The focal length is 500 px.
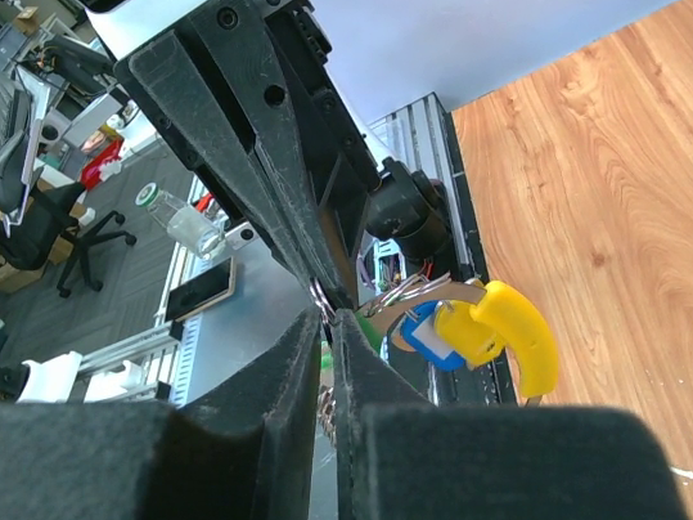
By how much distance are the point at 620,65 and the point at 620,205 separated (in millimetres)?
229

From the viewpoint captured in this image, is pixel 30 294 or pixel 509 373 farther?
pixel 30 294

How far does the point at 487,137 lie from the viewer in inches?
27.90

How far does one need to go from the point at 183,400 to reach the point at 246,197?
2.200 ft

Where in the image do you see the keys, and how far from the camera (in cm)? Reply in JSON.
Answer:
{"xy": [487, 317], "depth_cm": 17.1}

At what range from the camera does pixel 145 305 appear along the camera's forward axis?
8.617 feet

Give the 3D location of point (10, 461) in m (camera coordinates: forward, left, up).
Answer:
(0.031, 0.021, -0.013)

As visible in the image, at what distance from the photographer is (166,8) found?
18.4 cm

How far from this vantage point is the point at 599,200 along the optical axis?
557mm

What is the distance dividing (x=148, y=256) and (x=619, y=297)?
2.810 m

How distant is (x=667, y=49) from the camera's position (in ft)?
2.017

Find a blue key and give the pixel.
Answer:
(436, 339)

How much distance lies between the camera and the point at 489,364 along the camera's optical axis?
0.527m

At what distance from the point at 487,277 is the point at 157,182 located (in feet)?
10.686

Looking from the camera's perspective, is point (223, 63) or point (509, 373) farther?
point (509, 373)

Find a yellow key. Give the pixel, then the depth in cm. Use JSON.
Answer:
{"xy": [520, 343], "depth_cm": 17.9}

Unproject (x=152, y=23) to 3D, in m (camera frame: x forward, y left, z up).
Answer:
(0.184, 0.072, 0.088)

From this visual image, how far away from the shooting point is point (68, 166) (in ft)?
13.055

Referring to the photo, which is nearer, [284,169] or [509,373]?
[284,169]

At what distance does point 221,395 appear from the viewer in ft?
0.274
